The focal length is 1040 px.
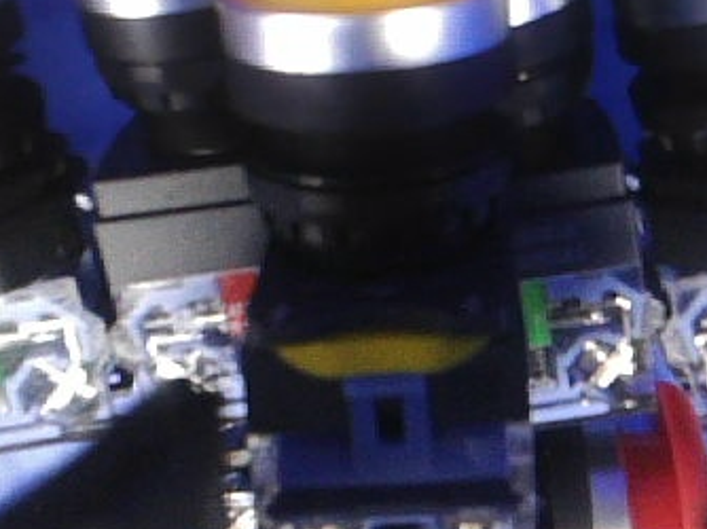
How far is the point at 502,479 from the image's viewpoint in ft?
0.341

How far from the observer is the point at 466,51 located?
0.326 feet

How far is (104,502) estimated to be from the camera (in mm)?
89

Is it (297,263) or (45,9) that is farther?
(45,9)

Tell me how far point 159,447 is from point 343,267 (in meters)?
0.025

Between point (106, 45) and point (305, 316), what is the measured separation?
0.129ft

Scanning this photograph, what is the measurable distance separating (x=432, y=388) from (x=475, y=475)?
0.033ft

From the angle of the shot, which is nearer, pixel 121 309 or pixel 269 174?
pixel 269 174

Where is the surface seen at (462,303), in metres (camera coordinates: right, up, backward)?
(0.011, -0.004, -0.103)

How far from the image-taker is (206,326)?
0.131 meters

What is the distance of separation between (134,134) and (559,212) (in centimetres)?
5.4

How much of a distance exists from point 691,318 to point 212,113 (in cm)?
6.3

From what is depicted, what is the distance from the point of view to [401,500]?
0.105m

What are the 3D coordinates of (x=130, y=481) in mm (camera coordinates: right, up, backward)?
(-19, -18, -93)

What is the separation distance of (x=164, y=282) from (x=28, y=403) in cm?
2.5

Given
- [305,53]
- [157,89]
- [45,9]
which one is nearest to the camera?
[305,53]

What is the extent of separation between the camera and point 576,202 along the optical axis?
0.119 meters

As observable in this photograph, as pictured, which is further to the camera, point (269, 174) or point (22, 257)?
point (22, 257)

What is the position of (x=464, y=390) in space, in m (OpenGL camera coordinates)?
(0.011, -0.012, -0.102)

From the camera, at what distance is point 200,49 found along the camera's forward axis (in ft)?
0.379

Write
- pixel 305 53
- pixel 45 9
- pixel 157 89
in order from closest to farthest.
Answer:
pixel 305 53 → pixel 157 89 → pixel 45 9

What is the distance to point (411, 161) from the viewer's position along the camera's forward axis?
0.103 metres

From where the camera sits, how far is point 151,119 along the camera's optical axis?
123 mm
